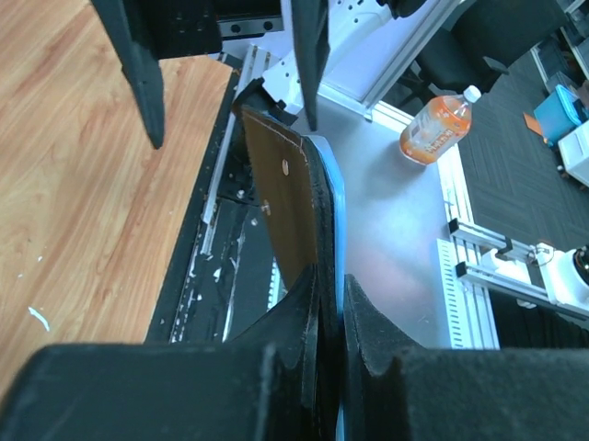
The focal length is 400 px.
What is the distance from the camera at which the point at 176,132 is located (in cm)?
66.1

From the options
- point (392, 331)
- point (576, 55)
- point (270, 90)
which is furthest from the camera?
point (576, 55)

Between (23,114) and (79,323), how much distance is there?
30.3 cm

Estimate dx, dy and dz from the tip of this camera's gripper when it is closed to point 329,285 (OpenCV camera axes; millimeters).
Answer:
(-4, -3, -44)

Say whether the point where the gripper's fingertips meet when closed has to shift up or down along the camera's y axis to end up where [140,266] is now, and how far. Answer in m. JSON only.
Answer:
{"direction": "down", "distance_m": 0.040}

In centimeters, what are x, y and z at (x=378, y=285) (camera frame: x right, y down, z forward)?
(14.7, 11.2, 67.8)

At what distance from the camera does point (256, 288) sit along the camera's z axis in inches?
22.75

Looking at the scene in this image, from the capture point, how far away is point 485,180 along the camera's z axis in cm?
267.1

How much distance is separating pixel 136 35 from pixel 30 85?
50.4 cm

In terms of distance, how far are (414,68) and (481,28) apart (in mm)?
460

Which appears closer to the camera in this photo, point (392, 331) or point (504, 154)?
point (392, 331)

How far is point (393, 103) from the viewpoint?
2.462m

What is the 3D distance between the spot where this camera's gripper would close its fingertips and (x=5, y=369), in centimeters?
42.6

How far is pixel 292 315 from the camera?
0.095m

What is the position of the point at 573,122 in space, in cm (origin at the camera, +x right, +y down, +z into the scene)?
(256.2, -90.2, 339.5)

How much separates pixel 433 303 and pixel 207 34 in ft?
2.038

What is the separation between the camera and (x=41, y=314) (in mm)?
457

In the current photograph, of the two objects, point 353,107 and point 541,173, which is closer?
point 353,107

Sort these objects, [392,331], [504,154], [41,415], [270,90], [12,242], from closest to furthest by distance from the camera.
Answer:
[41,415], [392,331], [12,242], [270,90], [504,154]

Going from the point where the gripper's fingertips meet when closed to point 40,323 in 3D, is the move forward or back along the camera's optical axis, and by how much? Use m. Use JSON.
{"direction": "forward", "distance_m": 0.304}

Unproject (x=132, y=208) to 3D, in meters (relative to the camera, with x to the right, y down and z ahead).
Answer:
(-0.218, -0.017, 0.564)

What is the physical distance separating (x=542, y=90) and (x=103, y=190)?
4976mm

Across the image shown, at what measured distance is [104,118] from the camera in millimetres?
619

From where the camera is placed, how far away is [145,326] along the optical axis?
0.494 m

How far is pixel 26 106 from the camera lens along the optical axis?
1.887 feet

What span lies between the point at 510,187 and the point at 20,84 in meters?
2.955

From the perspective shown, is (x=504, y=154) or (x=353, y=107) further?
(x=504, y=154)
